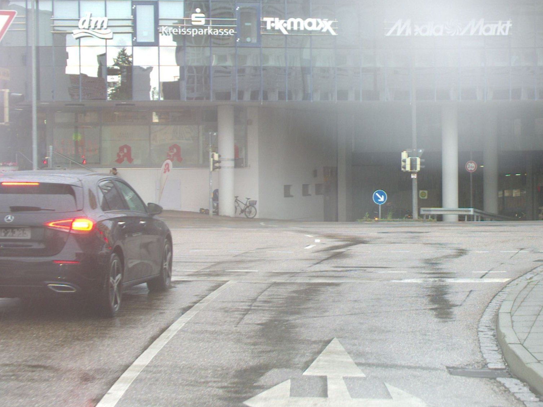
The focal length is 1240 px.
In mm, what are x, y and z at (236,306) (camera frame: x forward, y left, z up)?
(13304, 379, -1098)

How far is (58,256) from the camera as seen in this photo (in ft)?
38.6

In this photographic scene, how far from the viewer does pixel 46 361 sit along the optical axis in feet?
31.3

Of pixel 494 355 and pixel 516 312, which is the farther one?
pixel 516 312

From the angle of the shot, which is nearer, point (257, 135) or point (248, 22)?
point (248, 22)

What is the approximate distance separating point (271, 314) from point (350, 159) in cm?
6065

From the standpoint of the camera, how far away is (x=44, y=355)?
9.88 meters

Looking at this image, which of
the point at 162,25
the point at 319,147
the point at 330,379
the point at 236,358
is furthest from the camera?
the point at 319,147

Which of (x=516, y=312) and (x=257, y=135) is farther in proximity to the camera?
(x=257, y=135)

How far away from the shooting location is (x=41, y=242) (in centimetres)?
1182

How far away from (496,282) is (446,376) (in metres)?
6.56

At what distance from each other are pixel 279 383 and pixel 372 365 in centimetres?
117

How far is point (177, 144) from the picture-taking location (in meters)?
62.6

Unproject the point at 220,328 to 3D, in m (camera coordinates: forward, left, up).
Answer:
(11.62, 0.47, -1.17)

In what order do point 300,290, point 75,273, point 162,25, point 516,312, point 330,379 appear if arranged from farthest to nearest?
point 162,25 → point 300,290 → point 516,312 → point 75,273 → point 330,379

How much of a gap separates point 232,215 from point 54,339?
4819 cm

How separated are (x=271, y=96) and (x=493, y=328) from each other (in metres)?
46.6

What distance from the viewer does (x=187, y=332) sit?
448 inches

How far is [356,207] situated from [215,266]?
54.7 metres

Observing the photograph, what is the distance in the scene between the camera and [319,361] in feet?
32.6

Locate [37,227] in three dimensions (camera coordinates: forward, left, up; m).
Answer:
(11.79, 2.22, -0.22)

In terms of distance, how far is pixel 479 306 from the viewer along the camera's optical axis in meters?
13.6

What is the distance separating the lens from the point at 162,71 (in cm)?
5721
